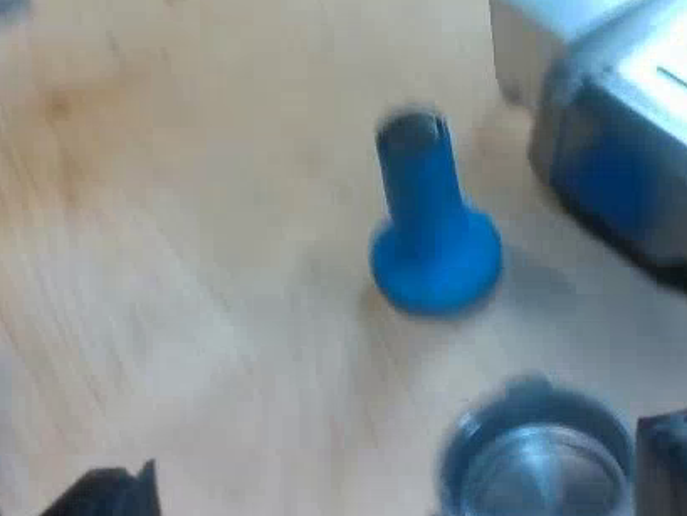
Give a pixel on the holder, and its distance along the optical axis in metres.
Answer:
[538, 494], 0.304 metres

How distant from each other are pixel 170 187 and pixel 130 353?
3.57 inches

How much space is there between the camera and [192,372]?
38.7 cm

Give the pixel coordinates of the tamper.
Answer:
(432, 226)

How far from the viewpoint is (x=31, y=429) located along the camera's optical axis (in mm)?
385

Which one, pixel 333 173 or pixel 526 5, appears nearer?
pixel 526 5

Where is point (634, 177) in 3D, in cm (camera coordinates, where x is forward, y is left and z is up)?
(34.9, -9.9, 2.8)

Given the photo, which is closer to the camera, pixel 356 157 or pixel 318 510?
pixel 318 510

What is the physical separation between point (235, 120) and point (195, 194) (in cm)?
4.8

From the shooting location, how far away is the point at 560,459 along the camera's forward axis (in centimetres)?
31.0

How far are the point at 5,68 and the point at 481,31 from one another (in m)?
0.247

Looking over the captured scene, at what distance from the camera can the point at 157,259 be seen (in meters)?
0.431

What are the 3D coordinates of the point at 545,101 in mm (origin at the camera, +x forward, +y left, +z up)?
(379, -74, 58)

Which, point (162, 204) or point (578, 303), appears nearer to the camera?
point (578, 303)

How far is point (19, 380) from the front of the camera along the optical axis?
1.320ft

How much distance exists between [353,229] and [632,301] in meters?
0.116

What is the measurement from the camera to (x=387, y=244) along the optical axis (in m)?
0.387

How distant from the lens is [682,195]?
13.06 inches

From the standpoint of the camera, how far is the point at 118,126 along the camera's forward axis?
49.3 centimetres
